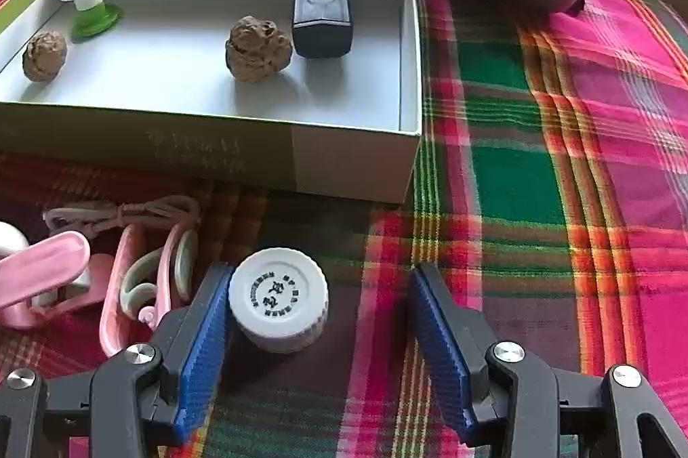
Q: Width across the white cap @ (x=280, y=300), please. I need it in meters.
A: 0.027 meters
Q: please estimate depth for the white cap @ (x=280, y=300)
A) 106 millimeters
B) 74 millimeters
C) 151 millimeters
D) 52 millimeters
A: A) 106 millimeters
